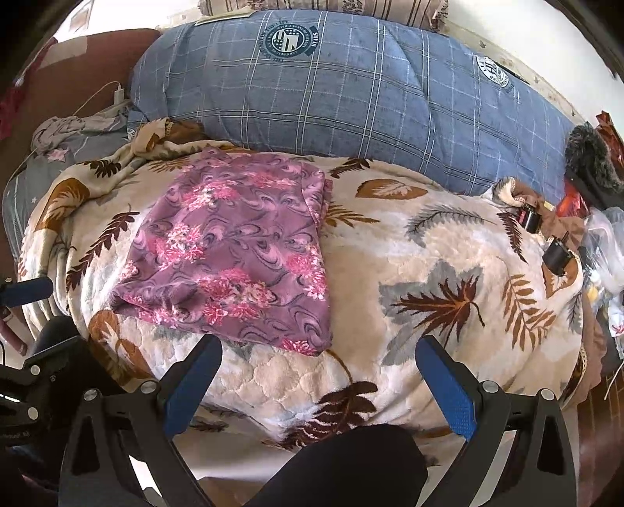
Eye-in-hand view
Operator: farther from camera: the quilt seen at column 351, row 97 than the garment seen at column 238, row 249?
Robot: Yep.
